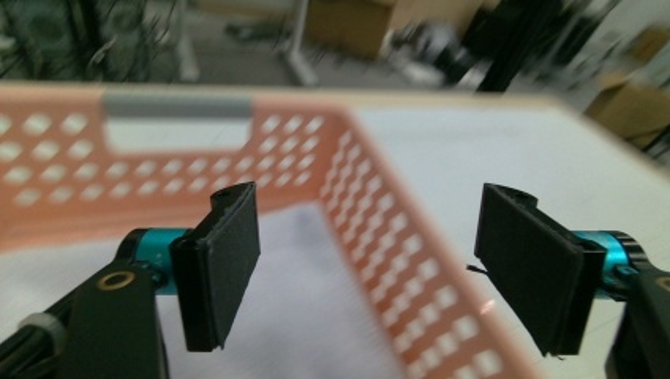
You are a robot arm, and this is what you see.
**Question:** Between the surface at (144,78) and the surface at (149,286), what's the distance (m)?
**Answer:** 1.710 m.

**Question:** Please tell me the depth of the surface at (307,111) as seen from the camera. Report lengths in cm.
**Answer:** 22.9 cm.

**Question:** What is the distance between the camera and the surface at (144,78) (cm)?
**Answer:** 148.7 cm.

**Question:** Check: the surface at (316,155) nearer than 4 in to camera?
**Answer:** No.

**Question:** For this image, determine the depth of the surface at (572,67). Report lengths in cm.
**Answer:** 355.7 cm.

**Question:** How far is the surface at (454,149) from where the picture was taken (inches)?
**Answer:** 16.2 in.

